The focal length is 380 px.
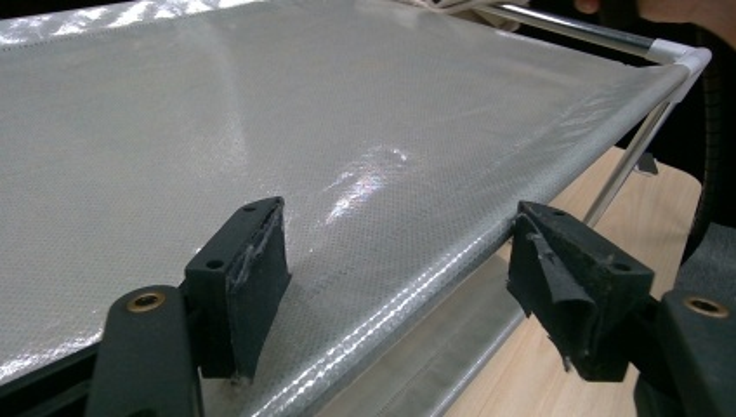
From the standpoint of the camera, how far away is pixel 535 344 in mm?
282

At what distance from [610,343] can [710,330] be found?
0.056 ft

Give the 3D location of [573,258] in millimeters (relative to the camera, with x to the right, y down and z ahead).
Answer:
(44, 11, 80)

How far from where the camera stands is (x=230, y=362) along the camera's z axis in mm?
71

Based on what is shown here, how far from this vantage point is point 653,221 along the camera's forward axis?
1.278 feet

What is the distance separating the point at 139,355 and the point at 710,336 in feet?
0.284

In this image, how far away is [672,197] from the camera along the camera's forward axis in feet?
1.372

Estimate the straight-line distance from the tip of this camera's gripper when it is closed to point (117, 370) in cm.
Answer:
7.7

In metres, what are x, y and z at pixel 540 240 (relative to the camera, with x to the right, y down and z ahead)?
(0.041, 0.008, 0.090)

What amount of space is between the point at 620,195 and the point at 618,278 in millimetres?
421

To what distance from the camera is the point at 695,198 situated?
0.419 m

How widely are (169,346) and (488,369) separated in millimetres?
258

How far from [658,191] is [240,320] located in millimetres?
500

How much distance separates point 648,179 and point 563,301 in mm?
468

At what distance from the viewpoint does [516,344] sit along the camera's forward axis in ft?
0.924

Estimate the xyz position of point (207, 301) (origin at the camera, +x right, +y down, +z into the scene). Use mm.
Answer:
(-30, 17, 70)

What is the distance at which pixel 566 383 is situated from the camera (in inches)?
10.30

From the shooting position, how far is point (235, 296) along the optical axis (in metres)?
0.071

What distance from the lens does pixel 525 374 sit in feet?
0.870
